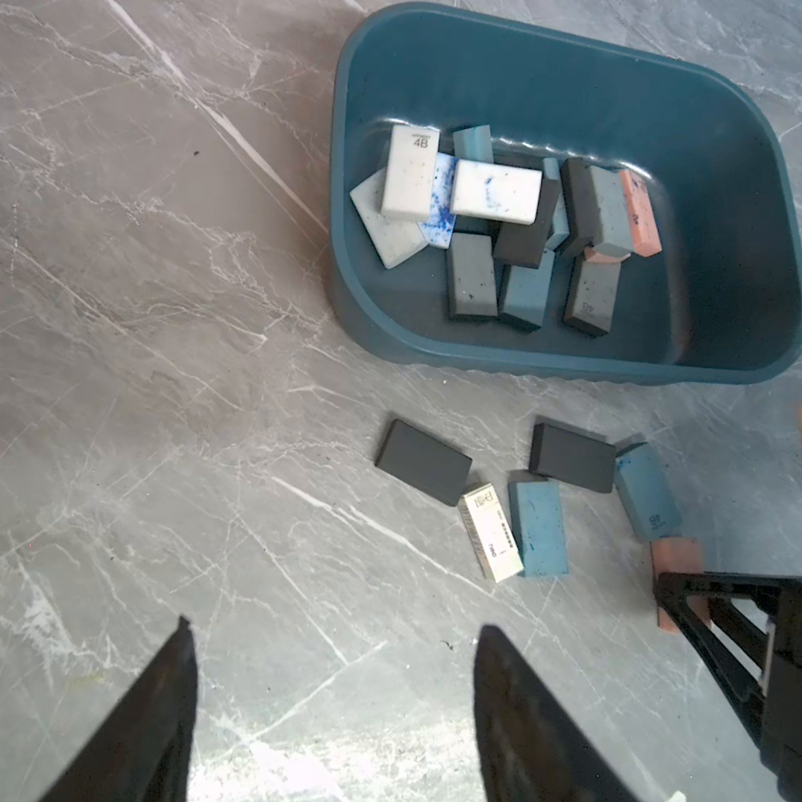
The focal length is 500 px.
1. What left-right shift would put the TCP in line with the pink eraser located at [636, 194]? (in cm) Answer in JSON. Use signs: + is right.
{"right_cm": 17.2}
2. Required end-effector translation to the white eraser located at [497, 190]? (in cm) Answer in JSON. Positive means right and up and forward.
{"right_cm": 8.2, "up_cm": 4.9, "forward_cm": 21.1}
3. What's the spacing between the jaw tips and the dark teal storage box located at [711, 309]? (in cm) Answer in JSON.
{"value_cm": 30.6}
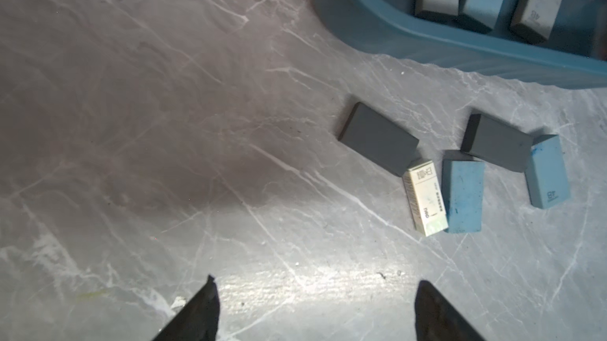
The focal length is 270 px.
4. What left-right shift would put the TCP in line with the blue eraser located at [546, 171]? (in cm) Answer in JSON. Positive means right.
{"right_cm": 15.7}
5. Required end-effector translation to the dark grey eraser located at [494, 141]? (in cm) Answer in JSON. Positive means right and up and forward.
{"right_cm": 11.5, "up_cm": 1.2, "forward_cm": 9.4}
